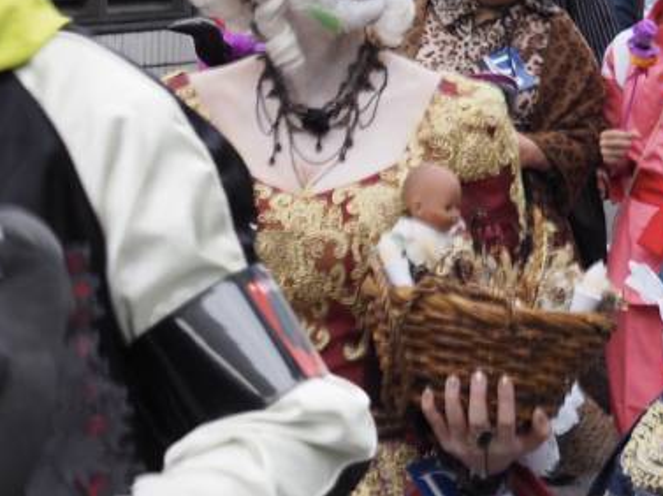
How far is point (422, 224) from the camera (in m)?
3.855
